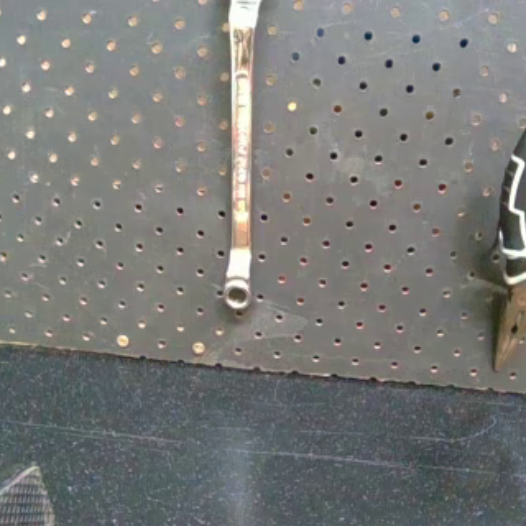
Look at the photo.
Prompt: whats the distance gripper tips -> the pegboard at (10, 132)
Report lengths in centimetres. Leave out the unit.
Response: 31.0

